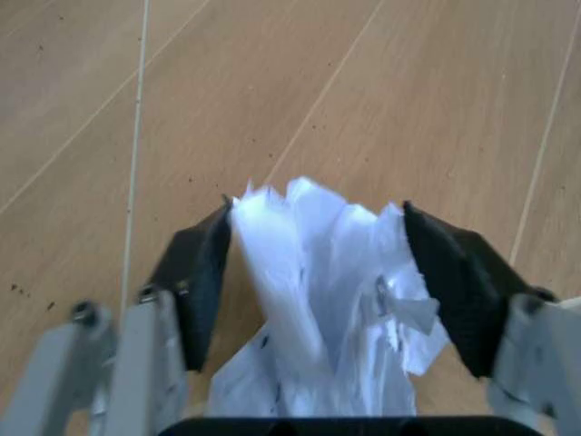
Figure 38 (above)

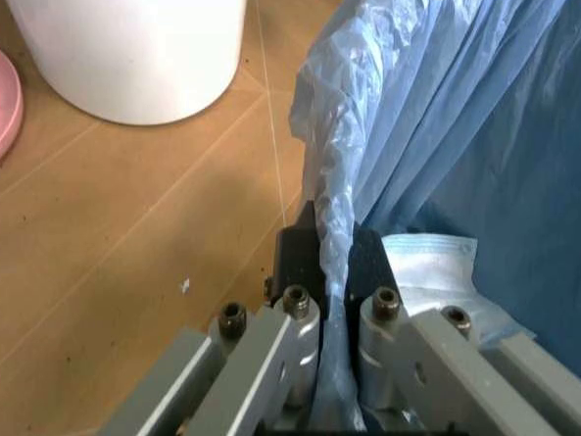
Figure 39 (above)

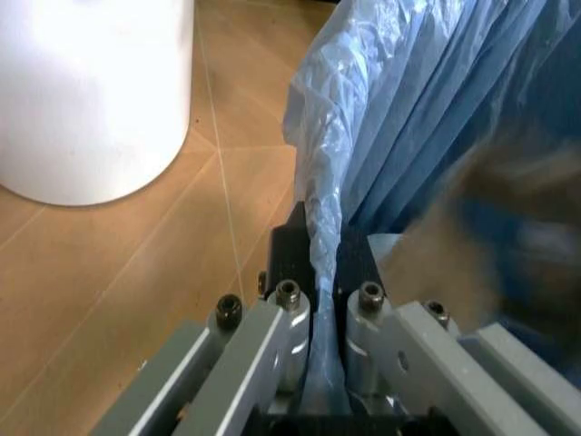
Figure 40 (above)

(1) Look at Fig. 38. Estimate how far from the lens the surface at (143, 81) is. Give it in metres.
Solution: 0.251
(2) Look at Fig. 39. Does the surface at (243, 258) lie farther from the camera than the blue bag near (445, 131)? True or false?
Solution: True.
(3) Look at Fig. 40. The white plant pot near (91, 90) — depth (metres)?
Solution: 0.339
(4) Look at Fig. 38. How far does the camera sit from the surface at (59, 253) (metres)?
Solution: 0.194
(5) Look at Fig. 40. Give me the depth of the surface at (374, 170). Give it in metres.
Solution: 0.192
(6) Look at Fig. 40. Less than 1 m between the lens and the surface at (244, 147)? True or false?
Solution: True.
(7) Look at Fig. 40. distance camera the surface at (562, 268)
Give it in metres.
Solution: 0.172
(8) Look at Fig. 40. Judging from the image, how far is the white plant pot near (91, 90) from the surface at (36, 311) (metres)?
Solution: 0.233
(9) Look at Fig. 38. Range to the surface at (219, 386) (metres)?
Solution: 0.154
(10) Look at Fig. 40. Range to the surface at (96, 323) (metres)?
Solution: 0.398
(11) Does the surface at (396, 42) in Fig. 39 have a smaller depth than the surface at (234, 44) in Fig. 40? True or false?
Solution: True.
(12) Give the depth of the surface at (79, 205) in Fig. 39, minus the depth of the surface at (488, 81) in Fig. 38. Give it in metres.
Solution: 0.204
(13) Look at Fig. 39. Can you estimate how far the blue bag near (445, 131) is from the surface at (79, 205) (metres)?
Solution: 0.450
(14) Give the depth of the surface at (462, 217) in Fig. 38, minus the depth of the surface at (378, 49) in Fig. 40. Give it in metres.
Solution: 0.052
